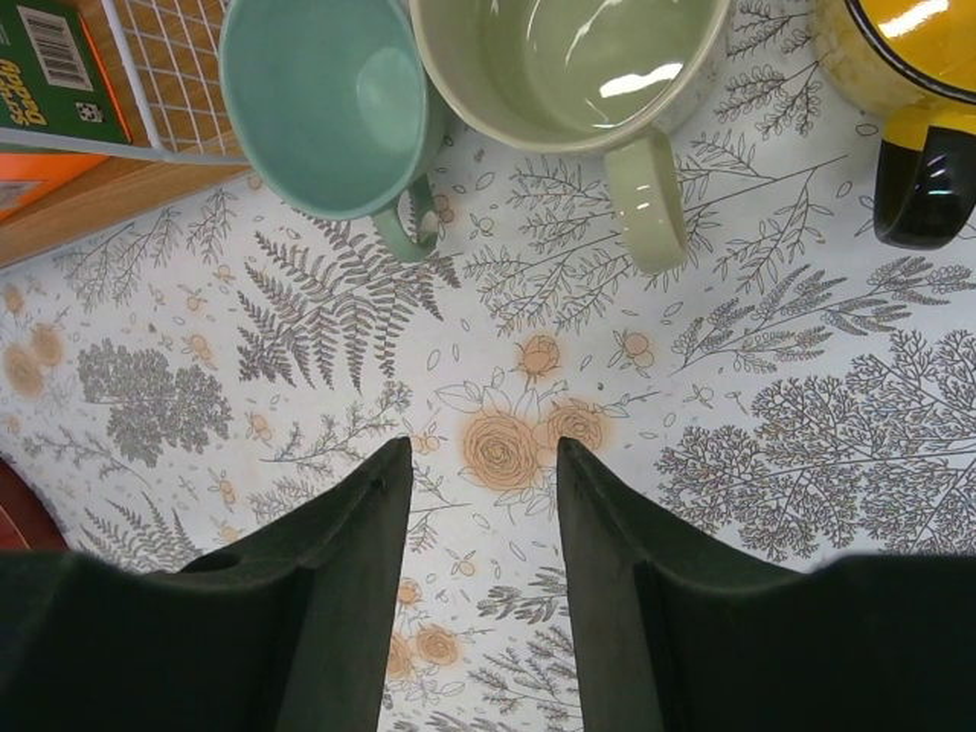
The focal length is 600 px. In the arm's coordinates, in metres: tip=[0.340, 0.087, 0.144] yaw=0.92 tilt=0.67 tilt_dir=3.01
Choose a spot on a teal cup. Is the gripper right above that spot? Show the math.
Teal cup: at (337, 113)
Spot straight below the gripper: (596, 333)
Offset right in the image ~ -0.116 m
Offset up in the image ~ 0.094 m
Image right, in the arm's axes = (cos(yaw), sin(yaw)) = (cos(0.92), sin(0.92)) = (0.606, 0.796)
Image up, in the arm's axes = (-sin(yaw), cos(yaw)) = (-0.796, 0.606)
Move = offset right * image right + offset up * image up = -0.116 * (0.606, 0.796) + 0.094 * (-0.796, 0.606) = (-0.145, -0.035) m
Goal = tip + move = (0.340, 0.087) + (-0.145, -0.035) = (0.195, 0.052) m
Length of the move = sqrt((-0.145)**2 + (-0.035)**2) = 0.149 m
Lined up (within 0.02 m)? 0.149 >= 0.02, so no
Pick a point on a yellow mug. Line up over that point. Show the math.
Yellow mug: at (923, 83)
Spot straight below the gripper: (596, 333)
Offset right in the image ~ 0.089 m
Offset up in the image ~ 0.086 m
Image right, in the arm's axes = (cos(yaw), sin(yaw)) = (cos(0.92), sin(0.92)) = (0.606, 0.796)
Image up, in the arm's axes = (-sin(yaw), cos(yaw)) = (-0.796, 0.606)
Move = offset right * image right + offset up * image up = 0.089 * (0.606, 0.796) + 0.086 * (-0.796, 0.606) = (-0.015, 0.123) m
Goal = tip + move = (0.340, 0.087) + (-0.015, 0.123) = (0.325, 0.210) m
Length of the move = sqrt((-0.015)**2 + 0.123**2) = 0.124 m
Lined up before the move (within 0.02 m)? 0.124 >= 0.02, so no
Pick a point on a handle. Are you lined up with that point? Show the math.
Handle: at (926, 182)
Spot straight below the gripper: (596, 333)
Offset right in the image ~ 0.095 m
Offset up in the image ~ 0.065 m
Image right, in the arm's axes = (cos(yaw), sin(yaw)) = (cos(0.92), sin(0.92)) = (0.606, 0.796)
Image up, in the arm's axes = (-sin(yaw), cos(yaw)) = (-0.796, 0.606)
Move = offset right * image right + offset up * image up = 0.095 * (0.606, 0.796) + 0.065 * (-0.796, 0.606) = (0.006, 0.115) m
Goal = tip + move = (0.340, 0.087) + (0.006, 0.115) = (0.346, 0.202) m
Length of the move = sqrt(0.006**2 + 0.115**2) = 0.115 m
Lined up (within 0.02 m)? 0.115 >= 0.02, so no
